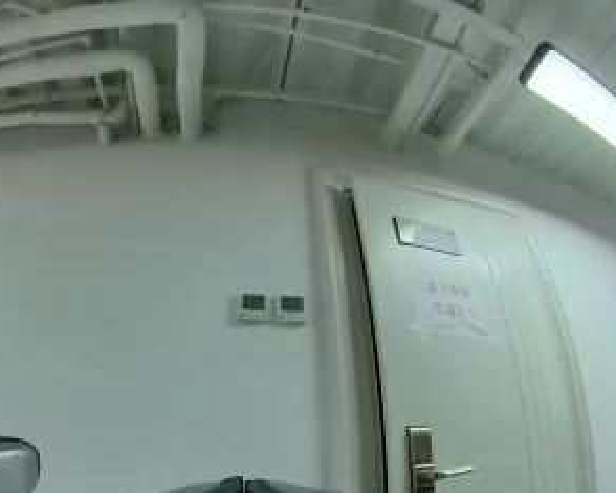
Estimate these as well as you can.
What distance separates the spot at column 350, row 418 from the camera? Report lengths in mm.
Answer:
I'd say 783 millimetres.
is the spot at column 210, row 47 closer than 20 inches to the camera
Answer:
nope
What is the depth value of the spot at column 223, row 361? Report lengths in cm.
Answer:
Roughly 78.5 centimetres.
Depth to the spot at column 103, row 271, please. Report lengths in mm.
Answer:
It's about 825 millimetres away.
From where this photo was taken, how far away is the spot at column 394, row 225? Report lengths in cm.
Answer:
I'd say 119.1 centimetres.
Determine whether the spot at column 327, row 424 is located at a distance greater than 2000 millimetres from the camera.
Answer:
nope
